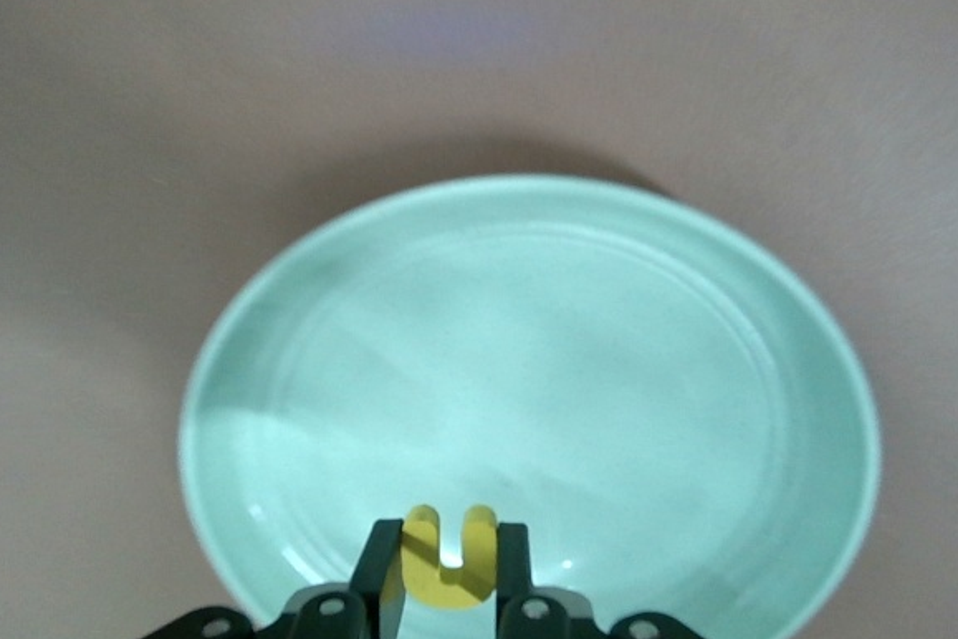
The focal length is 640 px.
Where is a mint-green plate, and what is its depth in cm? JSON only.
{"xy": [574, 355], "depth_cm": 18.6}
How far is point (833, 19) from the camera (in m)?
0.151
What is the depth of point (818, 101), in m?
0.159
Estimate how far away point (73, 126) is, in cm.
16.8
